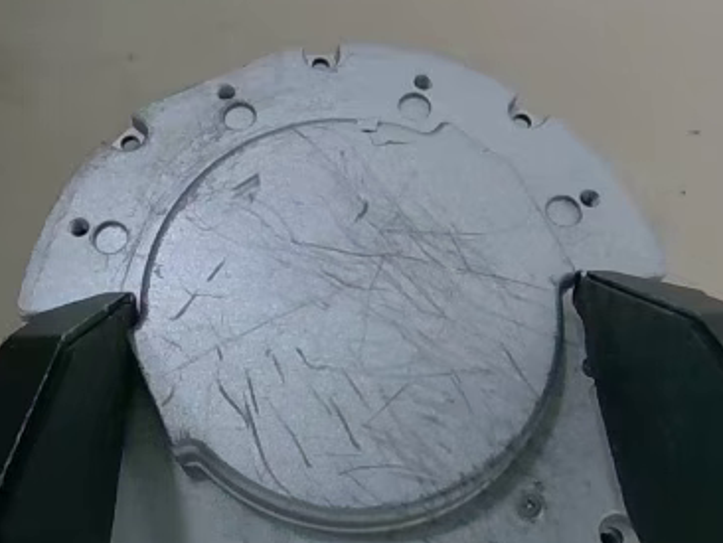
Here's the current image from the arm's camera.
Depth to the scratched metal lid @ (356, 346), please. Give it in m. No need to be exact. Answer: roughly 0.10 metres
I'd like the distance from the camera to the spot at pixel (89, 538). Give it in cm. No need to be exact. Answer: roughly 8 centimetres
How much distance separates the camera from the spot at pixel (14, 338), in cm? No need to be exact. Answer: roughly 8 centimetres
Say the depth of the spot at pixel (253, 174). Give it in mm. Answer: roughly 105 millimetres
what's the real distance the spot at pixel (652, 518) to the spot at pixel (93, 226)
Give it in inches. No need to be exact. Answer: roughly 3 inches
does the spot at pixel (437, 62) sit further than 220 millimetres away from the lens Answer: no
